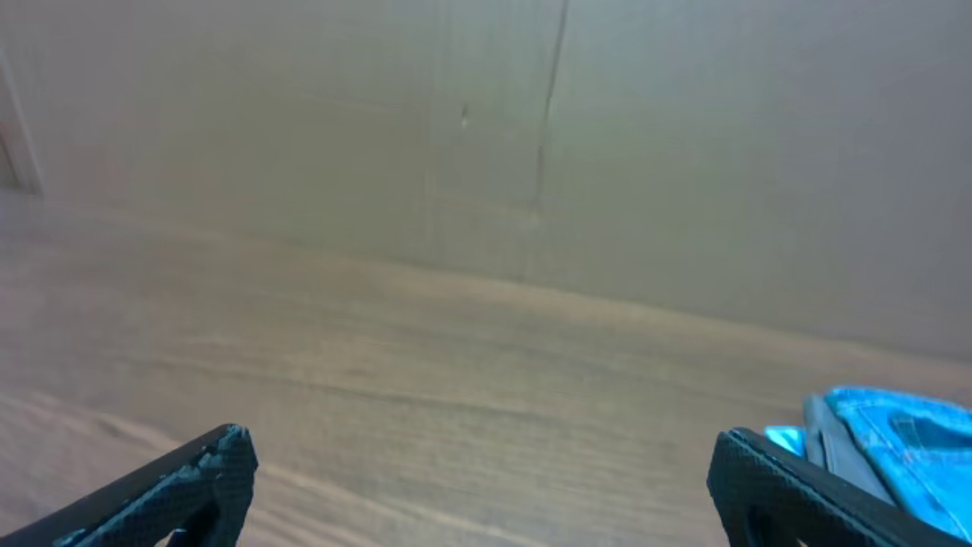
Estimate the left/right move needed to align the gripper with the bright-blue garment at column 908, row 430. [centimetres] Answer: right by 30.0
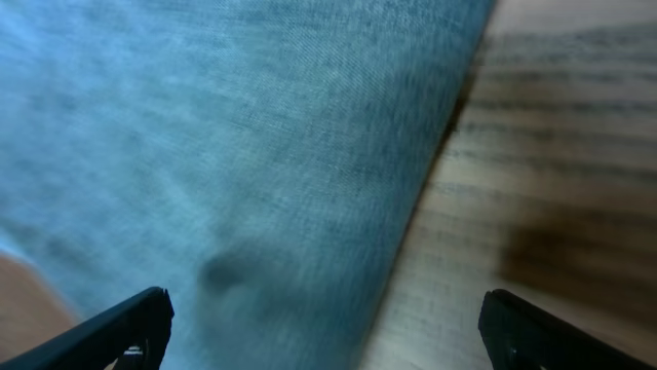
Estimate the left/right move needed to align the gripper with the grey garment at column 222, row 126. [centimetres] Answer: left by 4.6
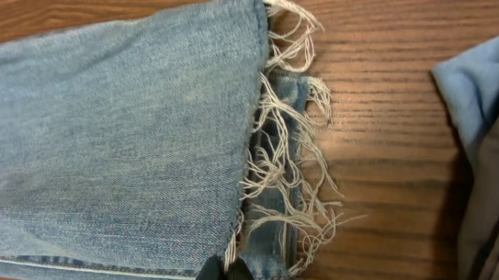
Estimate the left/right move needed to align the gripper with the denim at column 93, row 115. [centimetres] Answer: left by 8.2
